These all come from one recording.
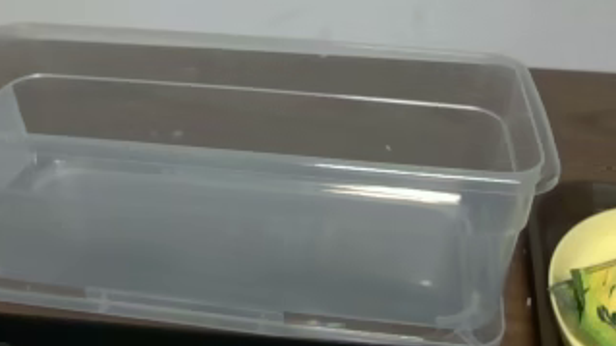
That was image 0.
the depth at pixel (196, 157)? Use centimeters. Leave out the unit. 28.8
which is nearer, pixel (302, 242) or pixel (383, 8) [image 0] pixel (302, 242)
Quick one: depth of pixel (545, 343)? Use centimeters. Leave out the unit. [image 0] 30.7
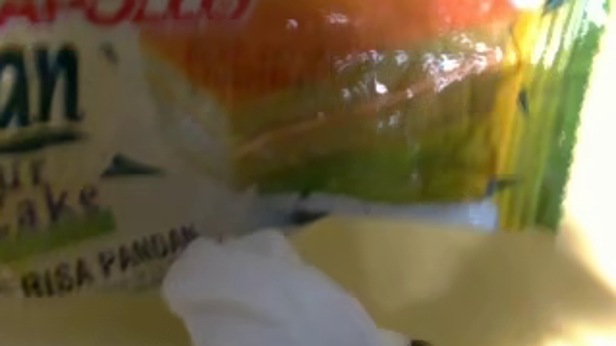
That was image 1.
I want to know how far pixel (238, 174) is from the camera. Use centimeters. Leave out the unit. 9.6
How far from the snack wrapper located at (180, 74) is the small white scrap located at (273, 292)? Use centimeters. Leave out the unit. 3.4
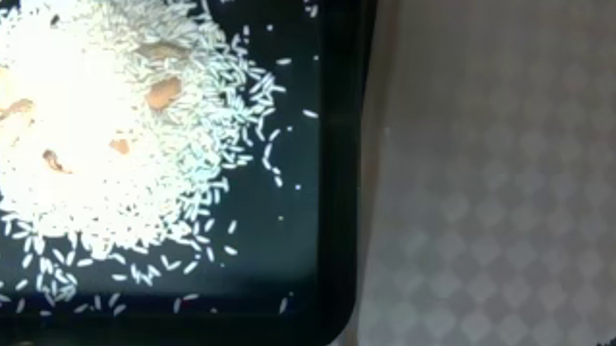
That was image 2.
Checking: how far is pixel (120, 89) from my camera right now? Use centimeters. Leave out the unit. 26.4
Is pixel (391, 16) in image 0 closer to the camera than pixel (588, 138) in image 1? no
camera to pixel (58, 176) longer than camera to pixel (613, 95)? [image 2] no
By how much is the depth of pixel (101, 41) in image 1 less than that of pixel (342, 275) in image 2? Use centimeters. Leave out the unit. 17.1
